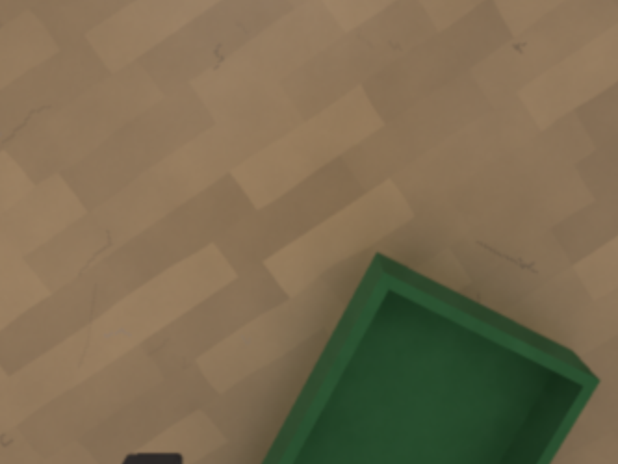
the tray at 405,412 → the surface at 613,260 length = 72 mm.
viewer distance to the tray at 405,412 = 211 mm.
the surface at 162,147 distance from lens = 198 mm.
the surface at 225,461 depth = 217 mm.
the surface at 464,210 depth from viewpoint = 201 mm.
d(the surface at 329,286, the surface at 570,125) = 79 mm.
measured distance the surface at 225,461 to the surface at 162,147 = 91 mm.
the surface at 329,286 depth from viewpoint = 206 mm.
